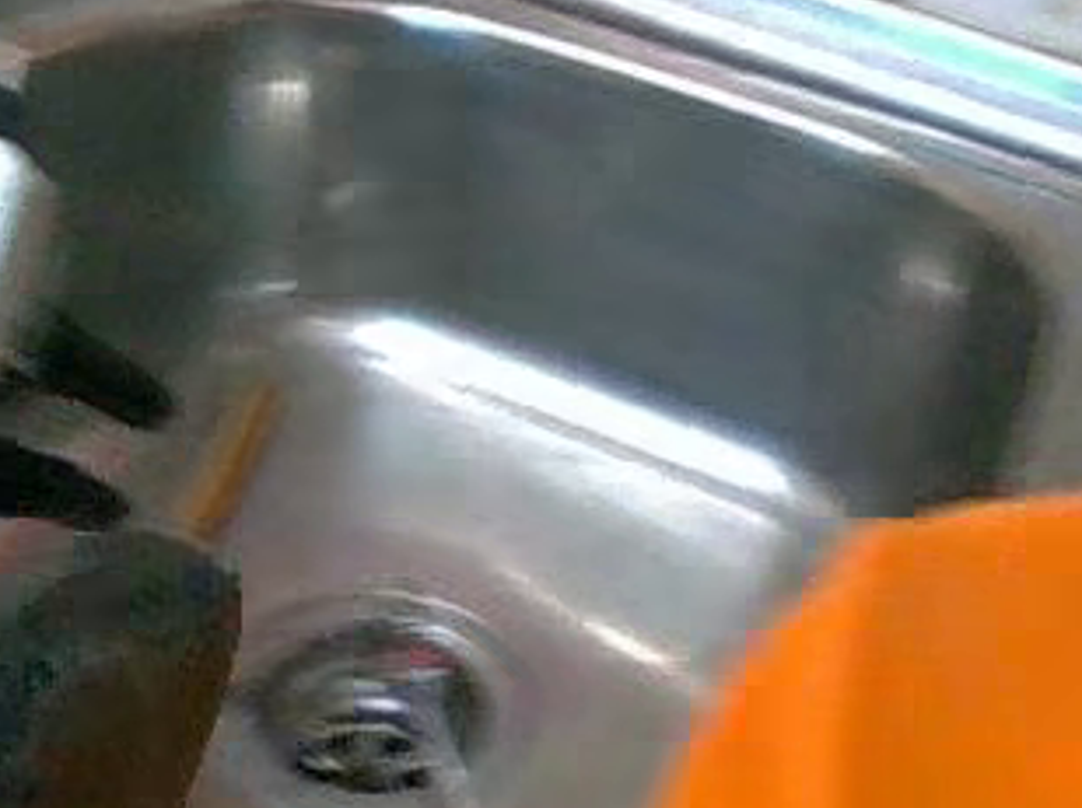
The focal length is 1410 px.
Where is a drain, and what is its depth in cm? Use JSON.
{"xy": [372, 708], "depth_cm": 48.2}
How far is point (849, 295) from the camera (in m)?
0.51
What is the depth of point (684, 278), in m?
0.54
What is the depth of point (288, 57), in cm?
54.2
